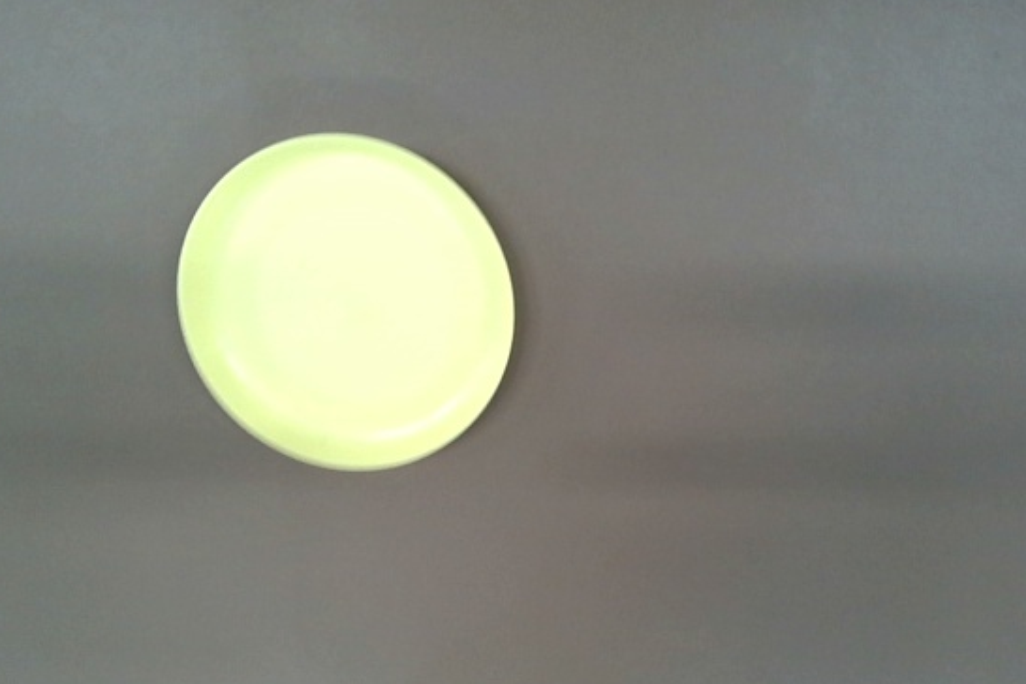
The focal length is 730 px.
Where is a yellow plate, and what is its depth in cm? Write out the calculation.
Location: (348, 288)
Edge pixels: (345, 134), (345, 468)
Span in the image = 468 − 134 = 334 px
Physical span ≈ 18.9 cm
Depth = focal length × physical span / span in the image = 730 × 18.9 / 334 = 41.3 cm
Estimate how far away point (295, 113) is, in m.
0.378
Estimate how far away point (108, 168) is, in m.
0.388
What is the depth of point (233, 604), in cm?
49.1
